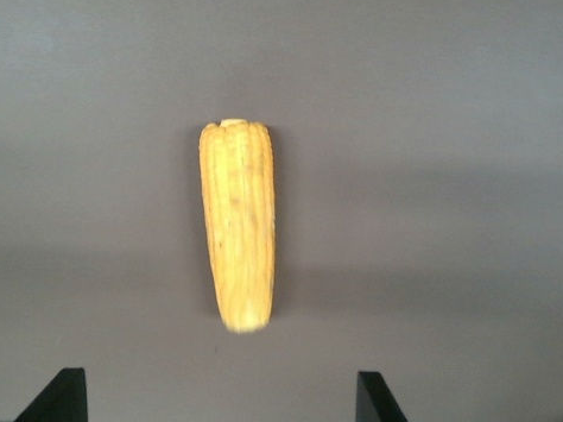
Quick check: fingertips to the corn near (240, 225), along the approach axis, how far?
6.2 in.
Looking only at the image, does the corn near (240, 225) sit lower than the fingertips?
No.
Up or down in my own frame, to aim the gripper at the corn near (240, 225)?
Up.
